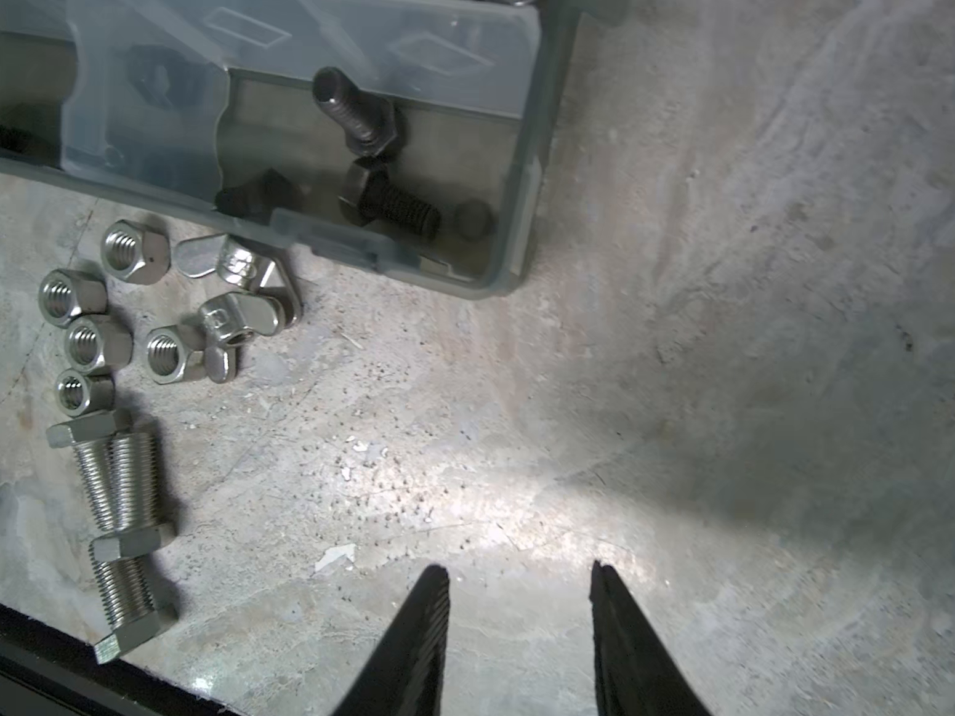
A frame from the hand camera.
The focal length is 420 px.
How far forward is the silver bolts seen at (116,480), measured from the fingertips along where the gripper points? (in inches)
About 3.2 in.

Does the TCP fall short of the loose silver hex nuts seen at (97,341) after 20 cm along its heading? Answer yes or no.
No

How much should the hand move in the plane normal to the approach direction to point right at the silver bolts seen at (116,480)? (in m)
It's 0.175 m to the left and 0.044 m down in the gripper's frame.

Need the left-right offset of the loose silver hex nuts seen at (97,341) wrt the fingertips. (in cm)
That's 19.7 cm to the left.

